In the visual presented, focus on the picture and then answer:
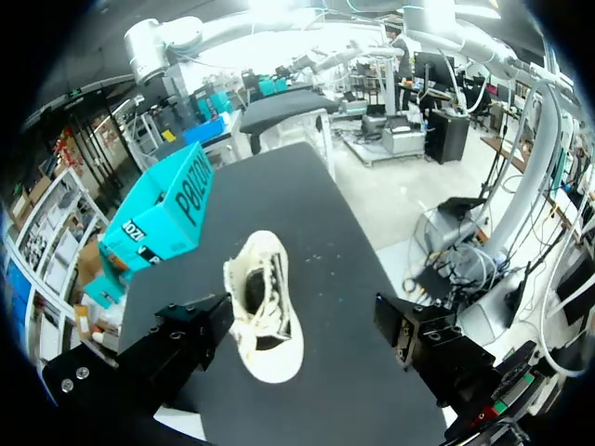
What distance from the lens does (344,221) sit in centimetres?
41.8

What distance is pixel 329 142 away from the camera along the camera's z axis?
1.389 metres

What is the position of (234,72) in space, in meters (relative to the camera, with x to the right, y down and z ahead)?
(-1.685, -3.863, 3.474)

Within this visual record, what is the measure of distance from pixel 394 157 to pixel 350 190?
68.1cm

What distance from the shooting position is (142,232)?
0.364 m

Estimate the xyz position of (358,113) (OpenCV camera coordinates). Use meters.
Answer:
(0.884, -1.844, 2.681)

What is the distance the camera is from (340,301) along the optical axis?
304 millimetres

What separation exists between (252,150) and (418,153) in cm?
168.7

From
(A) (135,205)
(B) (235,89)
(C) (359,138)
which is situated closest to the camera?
(A) (135,205)

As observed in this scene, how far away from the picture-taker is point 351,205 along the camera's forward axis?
4.868ft

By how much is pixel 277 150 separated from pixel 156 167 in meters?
0.516

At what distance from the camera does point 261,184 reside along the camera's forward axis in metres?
0.579

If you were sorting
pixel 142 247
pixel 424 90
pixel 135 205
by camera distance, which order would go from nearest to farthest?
pixel 142 247 < pixel 135 205 < pixel 424 90

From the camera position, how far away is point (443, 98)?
51.05 inches

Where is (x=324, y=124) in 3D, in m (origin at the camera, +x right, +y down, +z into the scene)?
(0.157, -0.752, 1.280)

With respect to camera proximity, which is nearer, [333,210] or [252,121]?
[333,210]

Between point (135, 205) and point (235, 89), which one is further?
point (235, 89)

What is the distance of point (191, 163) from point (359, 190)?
1.360m

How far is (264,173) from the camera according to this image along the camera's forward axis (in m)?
0.625

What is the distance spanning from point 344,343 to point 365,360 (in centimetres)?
4.5

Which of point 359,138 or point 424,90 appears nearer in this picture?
point 424,90

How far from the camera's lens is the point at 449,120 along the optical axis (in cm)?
129.0

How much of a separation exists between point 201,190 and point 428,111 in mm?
2309
